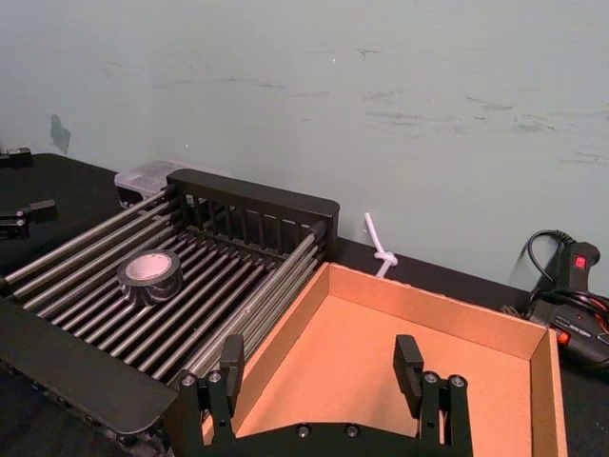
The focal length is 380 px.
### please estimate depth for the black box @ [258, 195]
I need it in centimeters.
39.8

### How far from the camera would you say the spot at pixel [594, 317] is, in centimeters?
30.8

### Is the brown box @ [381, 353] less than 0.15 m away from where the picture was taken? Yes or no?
no

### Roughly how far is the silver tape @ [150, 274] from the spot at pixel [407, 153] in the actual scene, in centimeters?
29.0

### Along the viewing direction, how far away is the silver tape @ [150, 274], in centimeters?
36.5

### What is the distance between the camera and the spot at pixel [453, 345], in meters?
0.334

